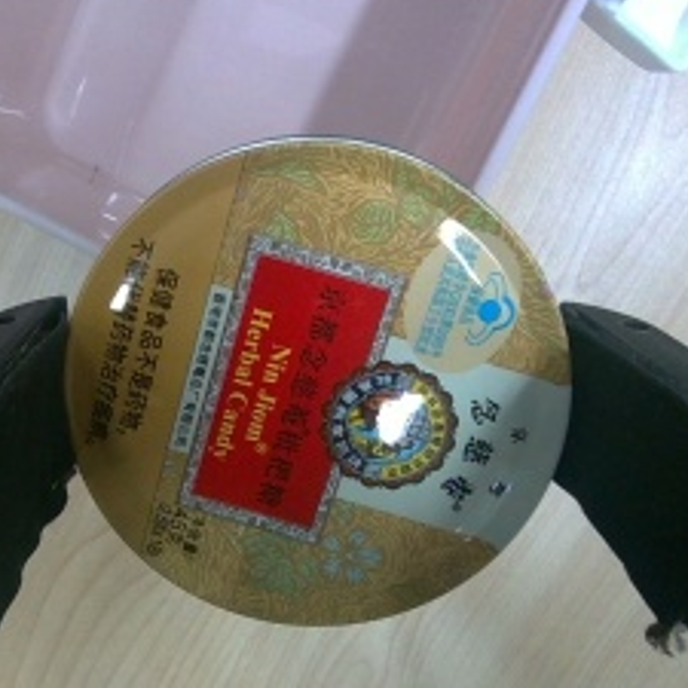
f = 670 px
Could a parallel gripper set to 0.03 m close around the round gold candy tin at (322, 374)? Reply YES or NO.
NO

